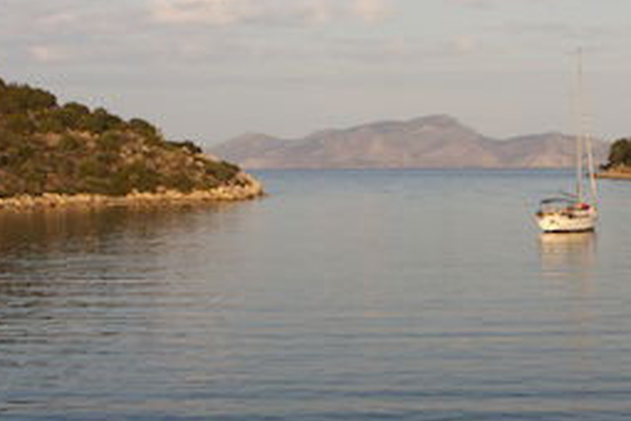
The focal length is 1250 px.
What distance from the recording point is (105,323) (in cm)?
5546

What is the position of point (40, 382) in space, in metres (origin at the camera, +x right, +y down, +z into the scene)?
(-8.54, 5.39, 41.03)

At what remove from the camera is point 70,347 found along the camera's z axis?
48.6 metres

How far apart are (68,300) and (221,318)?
1055 centimetres

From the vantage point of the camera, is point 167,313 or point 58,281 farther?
point 58,281

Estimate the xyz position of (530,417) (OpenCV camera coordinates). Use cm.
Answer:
(580, 558, 3348)

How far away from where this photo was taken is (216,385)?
39.9 m

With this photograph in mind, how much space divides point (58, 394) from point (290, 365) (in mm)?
8150

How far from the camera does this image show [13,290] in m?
67.3

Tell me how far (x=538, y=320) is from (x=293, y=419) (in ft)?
72.7

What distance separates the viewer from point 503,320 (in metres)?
54.3

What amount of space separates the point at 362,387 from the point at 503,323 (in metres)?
16.5

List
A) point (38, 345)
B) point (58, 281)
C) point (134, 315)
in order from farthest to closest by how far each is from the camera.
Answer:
point (58, 281) > point (134, 315) > point (38, 345)

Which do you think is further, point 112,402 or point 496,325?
point 496,325

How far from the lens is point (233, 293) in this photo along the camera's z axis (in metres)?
66.4

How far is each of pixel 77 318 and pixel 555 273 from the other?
32.2 metres

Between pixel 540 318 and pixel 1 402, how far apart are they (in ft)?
83.4

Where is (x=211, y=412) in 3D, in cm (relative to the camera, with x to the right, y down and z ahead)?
(-282, 559, 3561)

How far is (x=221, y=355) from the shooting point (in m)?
45.9

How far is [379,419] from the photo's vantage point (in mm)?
33678

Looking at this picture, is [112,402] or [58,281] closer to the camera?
[112,402]

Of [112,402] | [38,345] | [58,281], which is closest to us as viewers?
[112,402]
